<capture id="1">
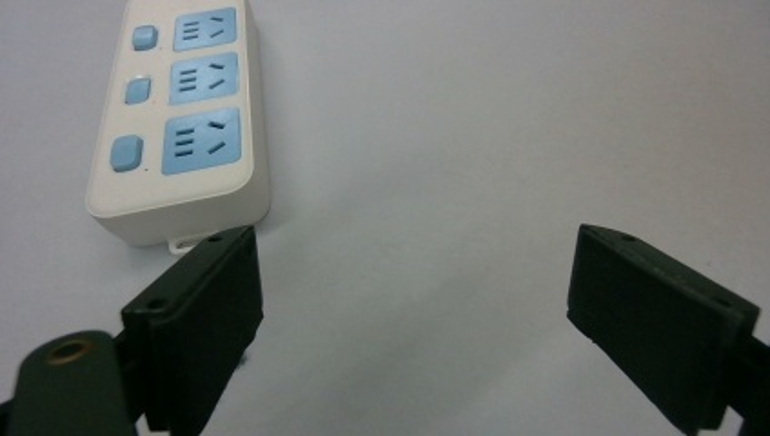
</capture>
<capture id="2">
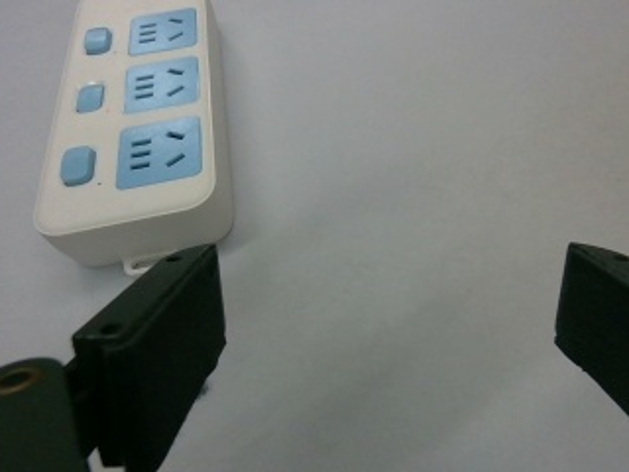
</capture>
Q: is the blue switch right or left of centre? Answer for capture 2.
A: left
